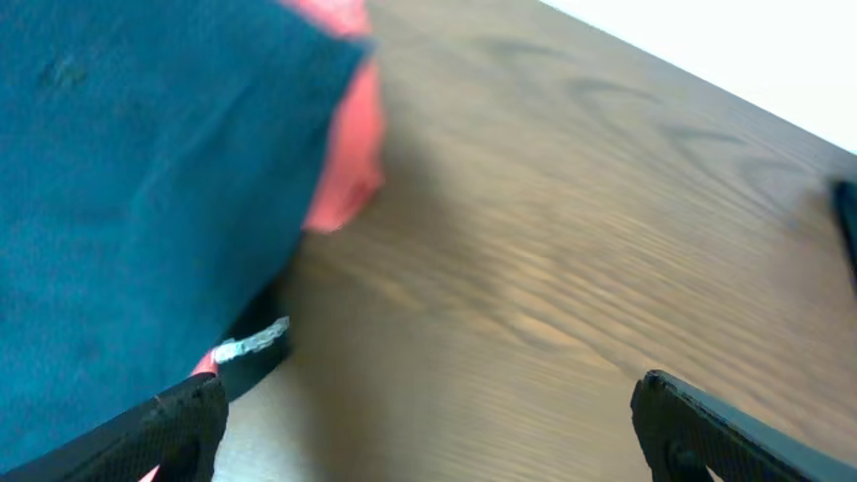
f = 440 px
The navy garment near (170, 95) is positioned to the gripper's left.
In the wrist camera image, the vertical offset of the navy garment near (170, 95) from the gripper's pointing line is 3.9 centimetres up.
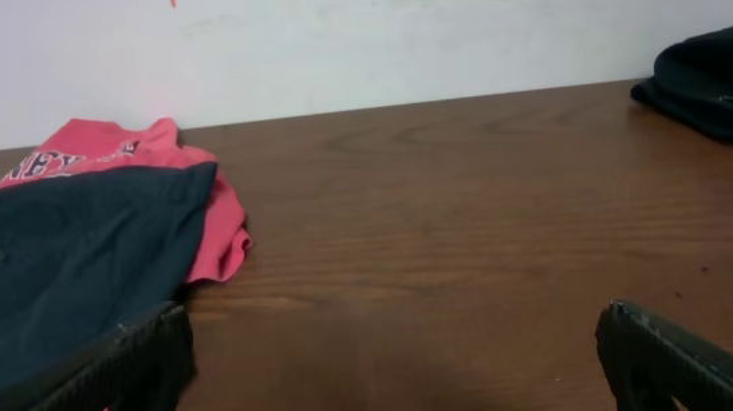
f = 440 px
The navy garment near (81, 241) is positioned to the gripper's left.
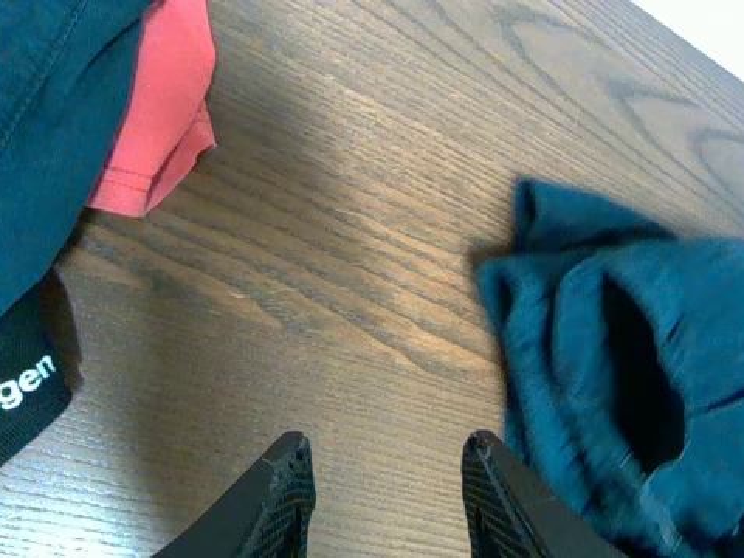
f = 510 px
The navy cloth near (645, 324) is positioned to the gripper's right.
